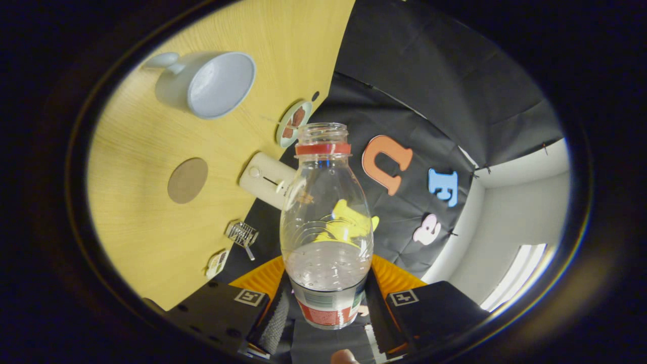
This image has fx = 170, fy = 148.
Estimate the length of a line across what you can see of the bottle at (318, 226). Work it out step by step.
True size ≈ 5.7 cm
Edges: (280, 226), (372, 226)
Size in the image = 372 - 280 = 92 px
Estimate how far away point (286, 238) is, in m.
0.10
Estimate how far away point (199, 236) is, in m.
0.37
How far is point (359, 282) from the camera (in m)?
0.09
